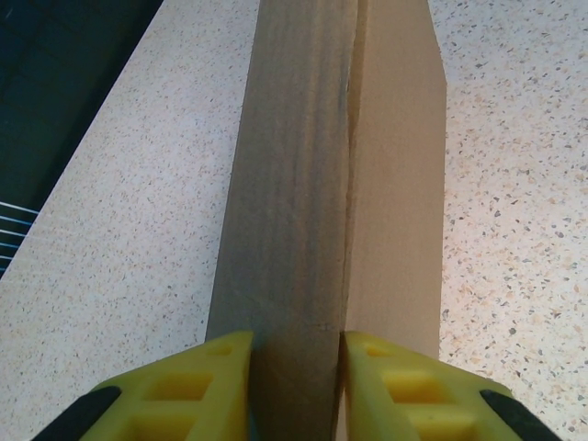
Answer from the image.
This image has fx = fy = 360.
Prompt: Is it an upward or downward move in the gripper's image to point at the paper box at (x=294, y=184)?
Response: Up.

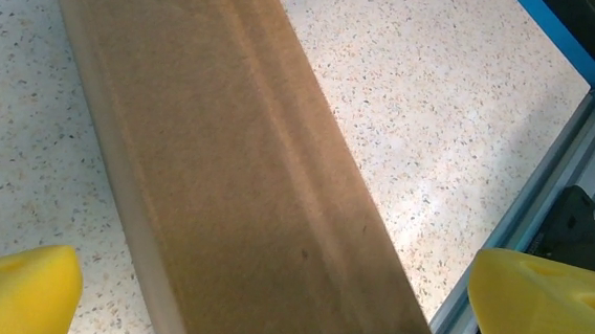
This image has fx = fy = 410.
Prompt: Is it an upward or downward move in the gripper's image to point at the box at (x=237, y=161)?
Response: Up.

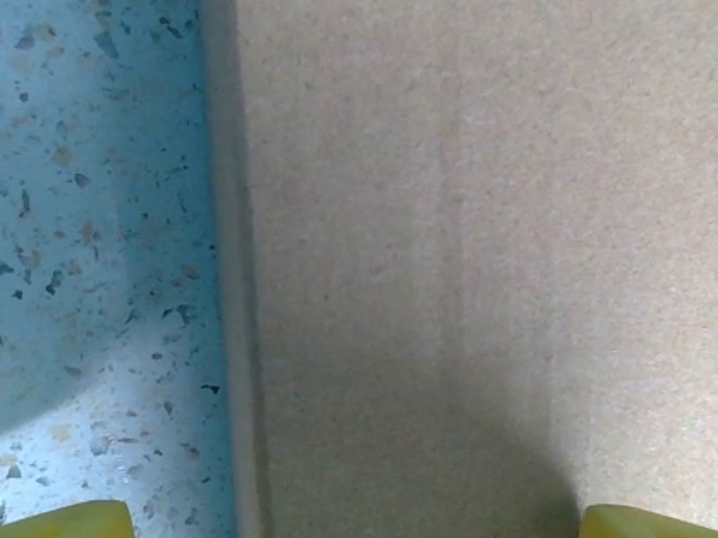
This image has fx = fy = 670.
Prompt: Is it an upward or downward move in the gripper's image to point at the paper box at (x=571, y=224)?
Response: Up.

